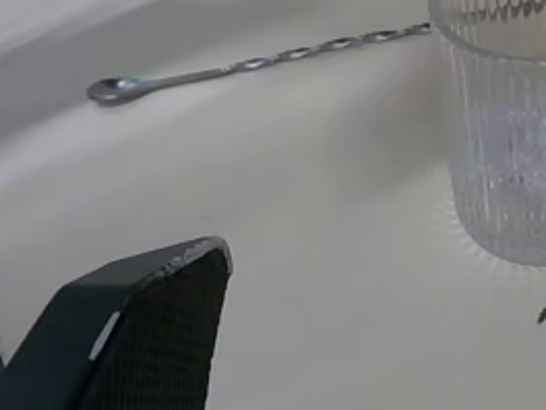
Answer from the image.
### Can you tell me whether the spot at pixel <425, 212> or the spot at pixel <135, 170> is closer to the camera?
the spot at pixel <425, 212>

### the spot at pixel <520, 61> vs the spot at pixel <321, 98>, which is further away
the spot at pixel <321, 98>

### how far apart the spot at pixel <381, 96> and the spot at pixel <520, 61>
13.8 centimeters

### Let me know the depth of the spot at pixel <255, 216>.
32.4 centimeters

### Which is further off, the spot at pixel <135, 317> or the spot at pixel <381, 96>?
the spot at pixel <381, 96>

